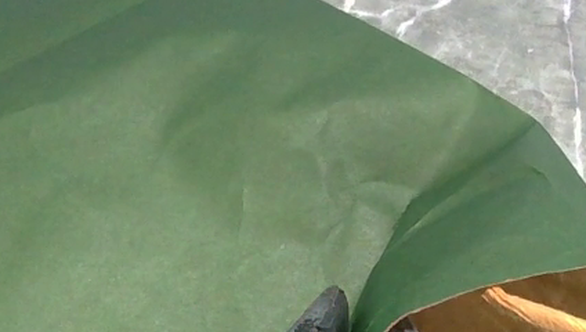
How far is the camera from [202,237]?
0.28 meters

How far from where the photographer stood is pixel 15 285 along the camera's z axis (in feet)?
0.86

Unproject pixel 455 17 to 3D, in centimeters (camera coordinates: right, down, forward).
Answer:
(11.9, -10.8, 43.5)

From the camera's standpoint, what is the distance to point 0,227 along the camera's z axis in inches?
10.79

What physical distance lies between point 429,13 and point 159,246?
267 mm

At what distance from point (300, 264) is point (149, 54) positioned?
5.04 inches

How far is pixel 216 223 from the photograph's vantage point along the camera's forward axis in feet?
0.91

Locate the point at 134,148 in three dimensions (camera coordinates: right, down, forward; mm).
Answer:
(-71, -7, 292)

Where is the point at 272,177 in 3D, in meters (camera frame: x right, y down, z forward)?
(-0.008, 0.006, 0.283)

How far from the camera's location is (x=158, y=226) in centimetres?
27.7

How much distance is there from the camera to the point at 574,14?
45.7cm

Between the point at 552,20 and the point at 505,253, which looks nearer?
the point at 505,253

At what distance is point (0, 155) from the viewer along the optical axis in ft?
0.94

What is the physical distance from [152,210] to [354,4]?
0.732 ft

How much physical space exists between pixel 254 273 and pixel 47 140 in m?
0.11

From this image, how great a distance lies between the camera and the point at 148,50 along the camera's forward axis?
0.31 metres

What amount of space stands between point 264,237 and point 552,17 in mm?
312

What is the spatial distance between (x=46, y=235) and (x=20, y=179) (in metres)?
0.03

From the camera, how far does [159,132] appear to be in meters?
0.29
